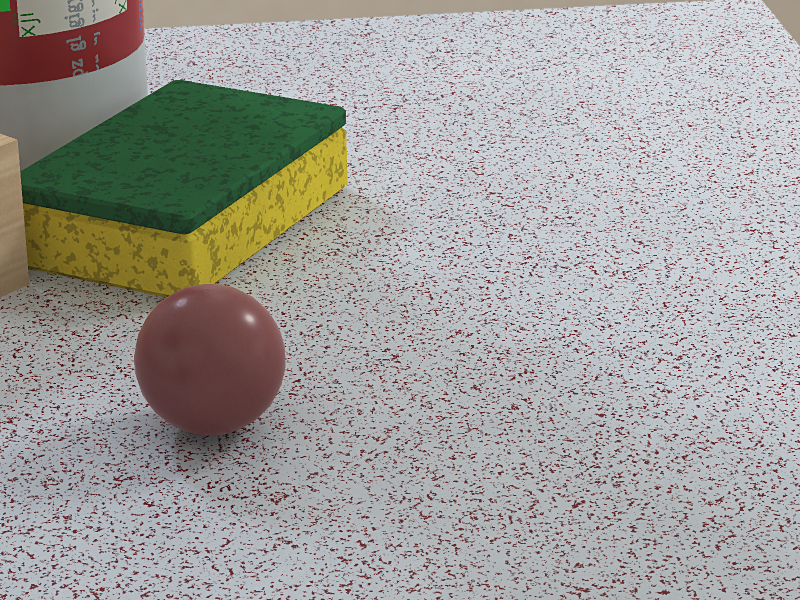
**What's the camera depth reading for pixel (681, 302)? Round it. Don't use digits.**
Seventy-three centimetres.

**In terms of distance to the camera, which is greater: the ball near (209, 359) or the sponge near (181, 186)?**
The sponge.

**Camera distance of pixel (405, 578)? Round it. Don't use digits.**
Fifty-nine centimetres.

